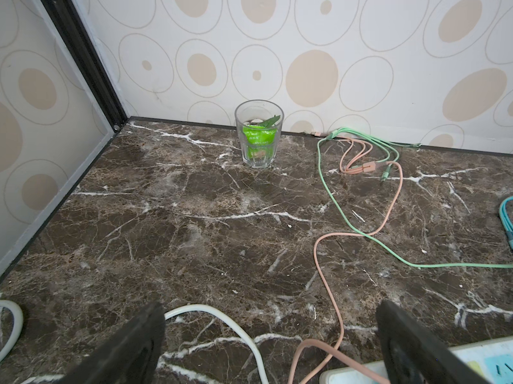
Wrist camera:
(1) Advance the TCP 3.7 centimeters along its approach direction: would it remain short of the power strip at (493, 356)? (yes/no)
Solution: Yes.
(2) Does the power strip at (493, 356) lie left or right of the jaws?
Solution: Right.
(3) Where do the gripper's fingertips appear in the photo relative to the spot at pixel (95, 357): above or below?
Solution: Above.
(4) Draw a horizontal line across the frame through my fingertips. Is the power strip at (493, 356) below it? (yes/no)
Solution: Yes.
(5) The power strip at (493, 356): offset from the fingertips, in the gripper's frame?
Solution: Right 23.5 centimeters, down 15.9 centimeters and forward 6.5 centimeters.
